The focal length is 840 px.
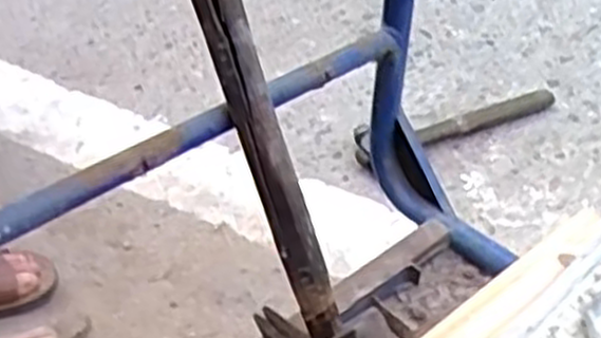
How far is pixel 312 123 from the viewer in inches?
55.89

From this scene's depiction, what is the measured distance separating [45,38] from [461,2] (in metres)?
0.846

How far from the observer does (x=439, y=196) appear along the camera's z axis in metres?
0.822

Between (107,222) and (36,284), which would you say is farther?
(107,222)

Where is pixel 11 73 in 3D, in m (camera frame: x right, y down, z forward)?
(-0.526, -0.174, 1.562)

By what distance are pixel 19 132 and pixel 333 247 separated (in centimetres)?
59.0

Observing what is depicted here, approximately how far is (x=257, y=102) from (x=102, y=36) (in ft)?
4.216

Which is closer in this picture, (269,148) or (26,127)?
(269,148)

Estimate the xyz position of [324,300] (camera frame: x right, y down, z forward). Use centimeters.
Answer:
(1.9, 10.0, 64.0)

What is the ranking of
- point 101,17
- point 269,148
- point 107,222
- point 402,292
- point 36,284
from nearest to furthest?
point 269,148 < point 402,292 < point 36,284 < point 107,222 < point 101,17

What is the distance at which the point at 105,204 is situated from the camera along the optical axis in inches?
50.18

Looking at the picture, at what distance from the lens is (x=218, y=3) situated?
0.585m

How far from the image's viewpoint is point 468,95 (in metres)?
1.404

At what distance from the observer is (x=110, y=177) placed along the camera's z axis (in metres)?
0.568

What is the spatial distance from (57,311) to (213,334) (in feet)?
0.646

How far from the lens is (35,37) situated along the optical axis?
174.3 cm

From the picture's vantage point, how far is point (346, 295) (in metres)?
0.746

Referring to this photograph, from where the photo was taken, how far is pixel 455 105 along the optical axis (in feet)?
4.542

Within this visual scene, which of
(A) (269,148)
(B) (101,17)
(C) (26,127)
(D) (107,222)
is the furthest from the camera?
(B) (101,17)

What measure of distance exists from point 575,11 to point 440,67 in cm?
27.5

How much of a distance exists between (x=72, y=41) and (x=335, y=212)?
80.7 cm

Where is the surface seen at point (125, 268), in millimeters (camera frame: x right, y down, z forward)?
(-238, 136, 1160)

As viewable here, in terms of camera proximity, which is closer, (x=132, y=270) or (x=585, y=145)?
(x=132, y=270)
